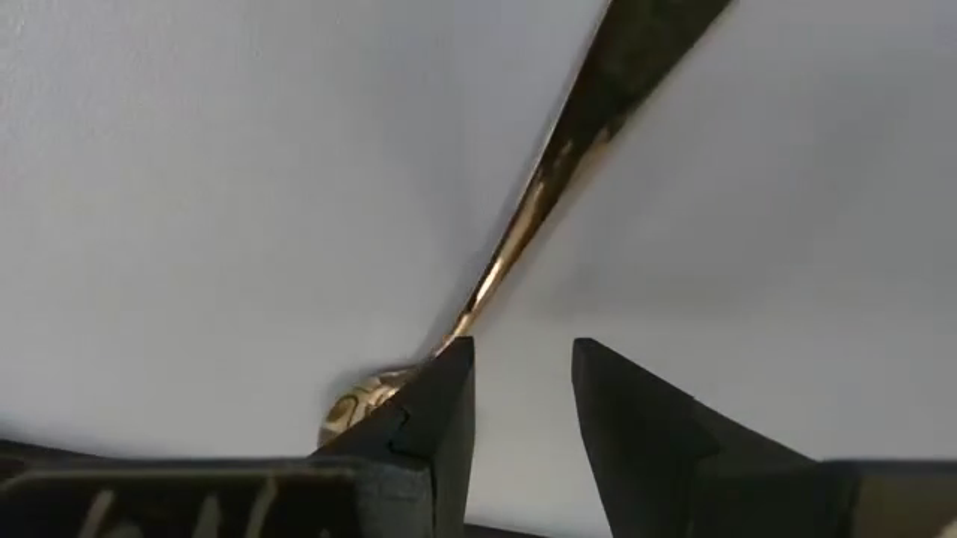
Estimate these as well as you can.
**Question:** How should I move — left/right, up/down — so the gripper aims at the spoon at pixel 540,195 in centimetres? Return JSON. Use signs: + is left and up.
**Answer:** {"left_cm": -0.2, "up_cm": 3.6}

